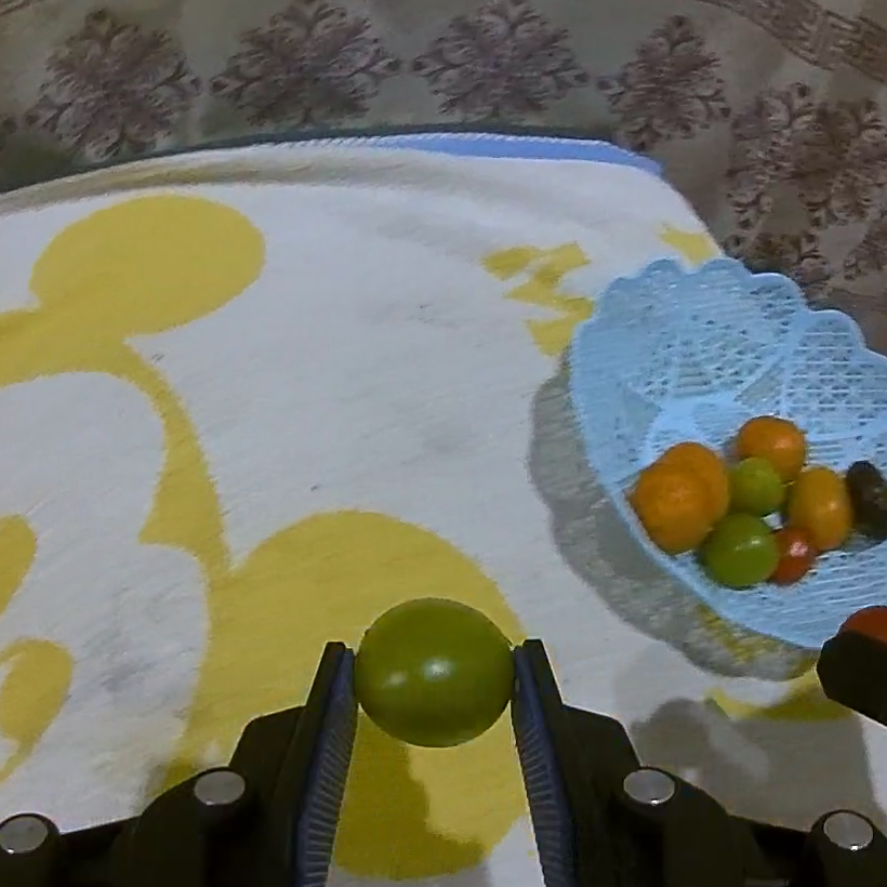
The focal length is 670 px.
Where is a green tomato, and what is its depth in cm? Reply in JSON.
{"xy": [431, 663], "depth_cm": 11.3}
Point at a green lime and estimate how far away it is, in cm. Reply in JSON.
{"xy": [738, 555], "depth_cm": 27.2}
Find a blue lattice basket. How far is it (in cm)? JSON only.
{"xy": [677, 355], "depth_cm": 34.1}
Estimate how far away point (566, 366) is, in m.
0.342
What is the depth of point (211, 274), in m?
0.359
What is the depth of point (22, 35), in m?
0.319
